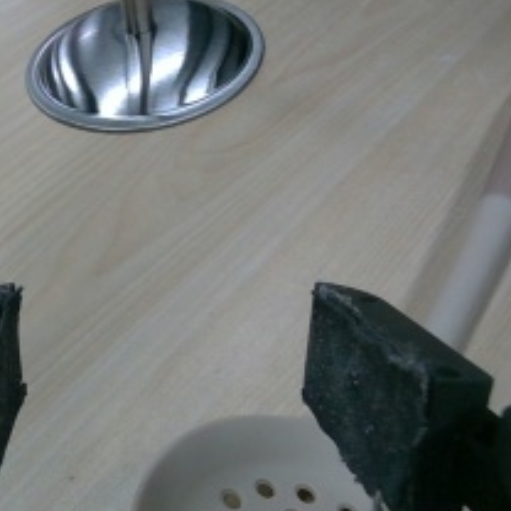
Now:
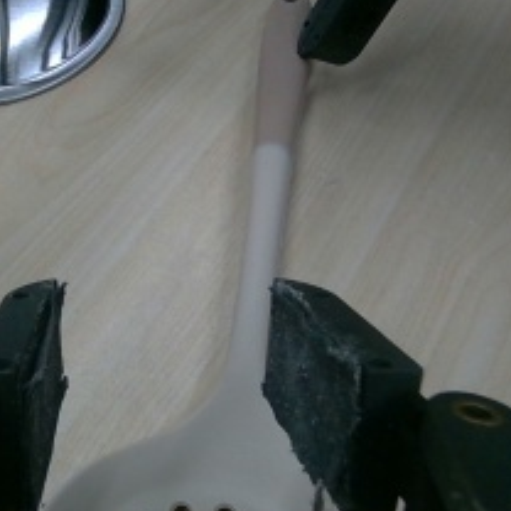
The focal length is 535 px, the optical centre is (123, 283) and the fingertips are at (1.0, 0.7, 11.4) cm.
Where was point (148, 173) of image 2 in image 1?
[283, 197]
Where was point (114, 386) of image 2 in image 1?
[244, 386]
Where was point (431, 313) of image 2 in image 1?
out of view
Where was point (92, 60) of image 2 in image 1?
[231, 96]
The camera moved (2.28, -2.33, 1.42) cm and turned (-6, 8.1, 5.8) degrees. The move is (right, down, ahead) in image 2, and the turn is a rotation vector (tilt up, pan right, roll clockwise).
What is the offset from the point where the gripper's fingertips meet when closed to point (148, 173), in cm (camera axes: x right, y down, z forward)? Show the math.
Match in image 1: (283, 197)
Lens distortion: small
Corrected for the turn = (283, 197) rotated by (6, -8.1, -5.8) degrees = (194, 130)
Parallax in x = 194 - 148 = 46 px
Pixels from centre = 194 - 123 = 71 px
Depth = (focal length * move right - pixels from centre * move ahead) / parallax = (535 * 2.28 - 71 * 1.42) / 46 = (1219.8 - 100.82) / 46 = 1118.98 / 46 = 24.3 cm
Right of the camera = (x - centre x) * depth / focal length = (148 - 123) * 24.3 / 535 = 1.1 cm
Down from the camera = (y - centre y) * depth / focal length = (173 - 283) * 24.3 / 535 = -5.0 cm
Offset = (right, down, depth) - fingertips = (1.1, -5.0, 24.3) - (1.0, 0.7, 11.4) = (0.1, -5.7, 12.9) cm
Between the fingers? no
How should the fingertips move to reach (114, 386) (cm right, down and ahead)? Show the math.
Match in image 1: (244, 386)
Lens distortion: small
Corrected for the turn = (244, 386) rotated by (6, -8.1, -5.8) degrees = (172, 319)
Parallax in y = 319 - 386 = -67 px
Pixels from centre = 319 - 283 = 36 px
Depth = (focal length * move down - pixels from centre * move ahead) / parallax = (535 * (-2.33) - 36 * 1.42) / (-67) = (-1246.55 - 51.12) / (-67) = -1297.67 / (-67) = 19.4 cm
Right of the camera = (x - centre x) * depth / focal length = (114 - 123) * 19.4 / 535 = -0.3 cm
Down from the camera = (y - centre y) * depth / focal length = (386 - 283) * 19.4 / 535 = 3.7 cm
Offset = (right, down, depth) - fingertips = (-0.3, 3.7, 19.4) - (1.0, 0.7, 11.4) = (-1.3, 3.0, 8.0) cm
Between the fingers? no
